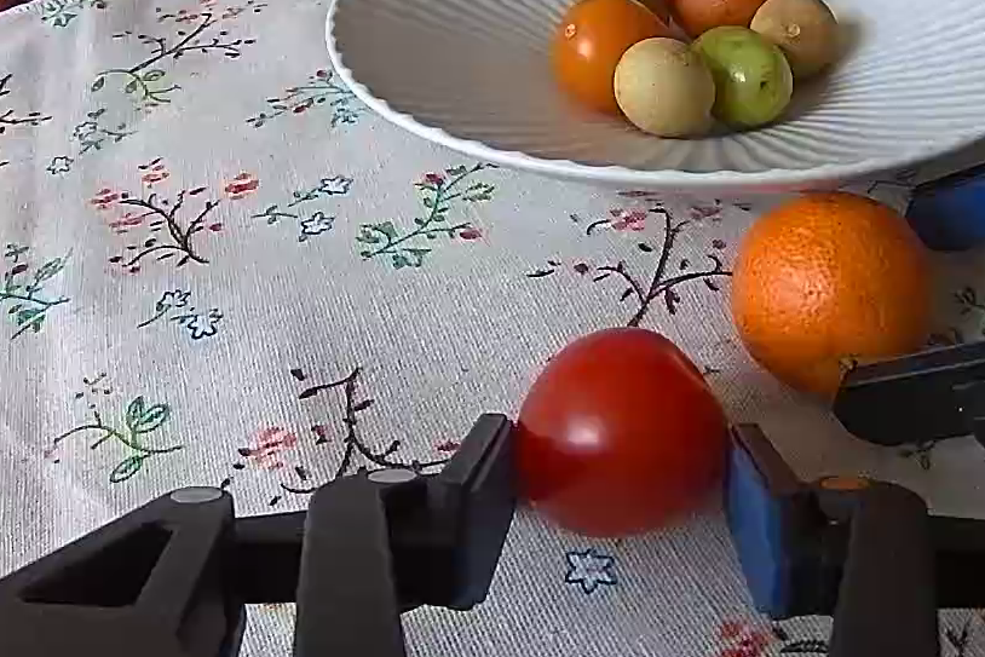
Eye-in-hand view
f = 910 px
If the picture were mirrored top-to-bottom, would the red tomato seen at (x=621, y=428) then sit nearer the top edge than the orange tomato seen at (x=594, y=35)?
yes

Turn the image upside down: which of the red tomato seen at (x=621, y=428) or the orange tomato seen at (x=594, y=35) would now appear higher?
the red tomato

